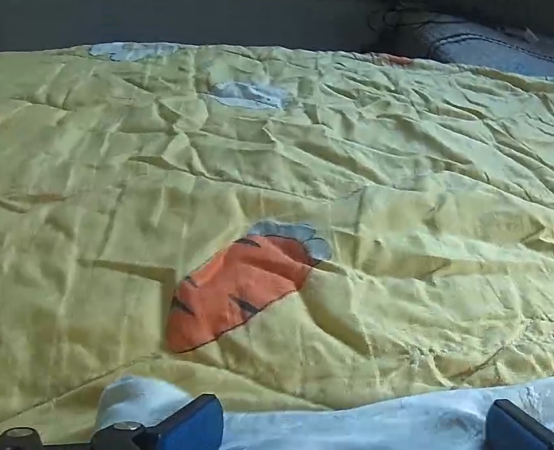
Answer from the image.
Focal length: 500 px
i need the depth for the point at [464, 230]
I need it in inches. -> about 10.1 in
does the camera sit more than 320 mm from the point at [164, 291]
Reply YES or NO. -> NO
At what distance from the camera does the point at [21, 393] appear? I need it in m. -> about 0.155 m
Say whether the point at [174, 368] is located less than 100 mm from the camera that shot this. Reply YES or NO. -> NO
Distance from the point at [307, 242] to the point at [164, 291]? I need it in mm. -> about 74 mm
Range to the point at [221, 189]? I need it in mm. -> about 275 mm
